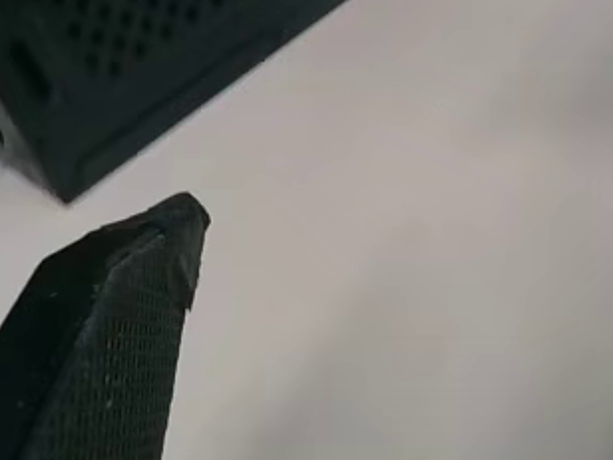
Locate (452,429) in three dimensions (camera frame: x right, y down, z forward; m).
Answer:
(0.029, 0.039, 0.153)

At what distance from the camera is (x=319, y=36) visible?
27.8 cm

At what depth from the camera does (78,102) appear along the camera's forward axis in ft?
0.758

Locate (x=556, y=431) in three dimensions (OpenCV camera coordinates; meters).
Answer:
(0.047, 0.038, 0.145)

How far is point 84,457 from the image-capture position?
0.234 feet

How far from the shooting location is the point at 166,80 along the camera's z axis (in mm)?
249

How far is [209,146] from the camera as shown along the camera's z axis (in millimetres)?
250

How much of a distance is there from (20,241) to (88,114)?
0.139ft

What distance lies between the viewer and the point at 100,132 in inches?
9.46

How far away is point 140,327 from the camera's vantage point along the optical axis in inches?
3.36

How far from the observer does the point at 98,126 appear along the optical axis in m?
0.239

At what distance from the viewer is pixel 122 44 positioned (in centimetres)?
23.3

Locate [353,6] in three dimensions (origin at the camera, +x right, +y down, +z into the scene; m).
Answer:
(0.018, -0.083, 0.287)

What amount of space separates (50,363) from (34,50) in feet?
0.548

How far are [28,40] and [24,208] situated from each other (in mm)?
59
